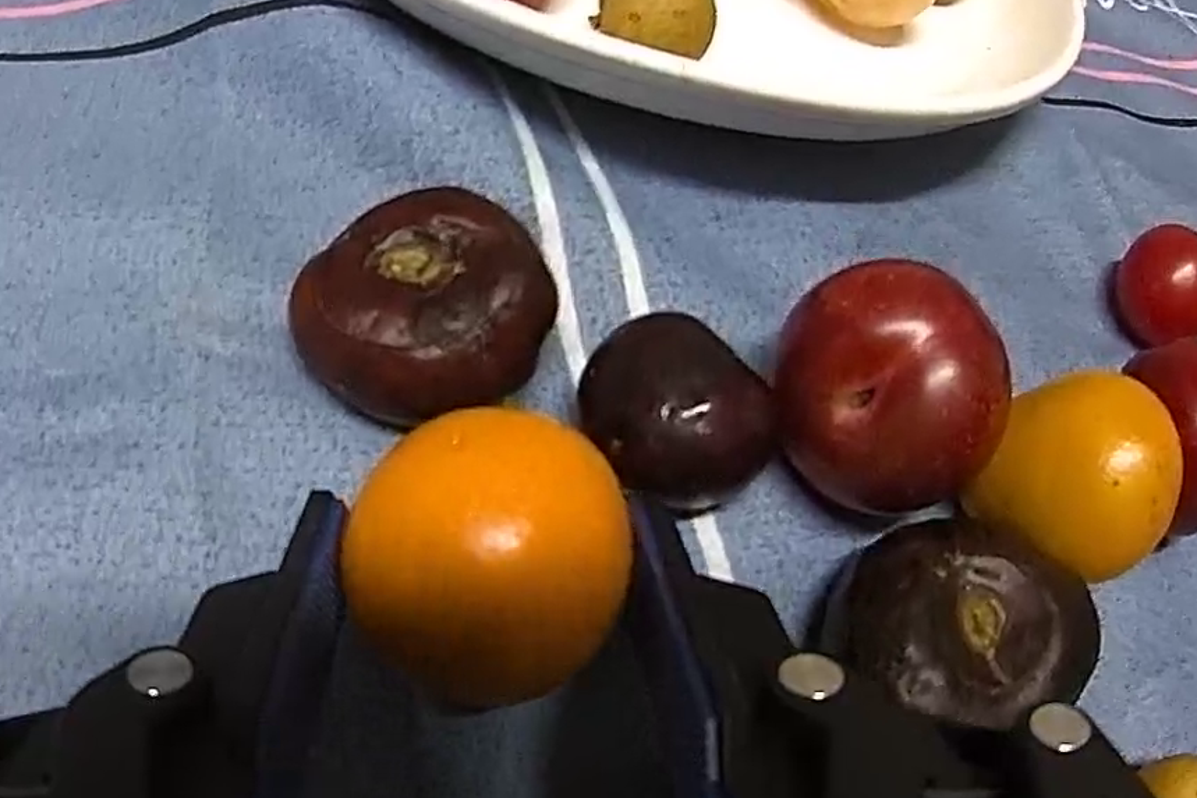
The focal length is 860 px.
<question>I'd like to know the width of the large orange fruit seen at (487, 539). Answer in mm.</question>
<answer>Maybe 35 millimetres.</answer>
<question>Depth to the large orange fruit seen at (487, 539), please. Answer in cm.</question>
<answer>Looks like 9.4 centimetres.</answer>
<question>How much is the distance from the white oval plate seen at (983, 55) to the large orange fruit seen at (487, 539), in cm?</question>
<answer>It's about 20.6 centimetres.</answer>
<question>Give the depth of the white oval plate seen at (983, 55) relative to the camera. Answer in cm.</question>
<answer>I'd estimate 20.8 centimetres.</answer>
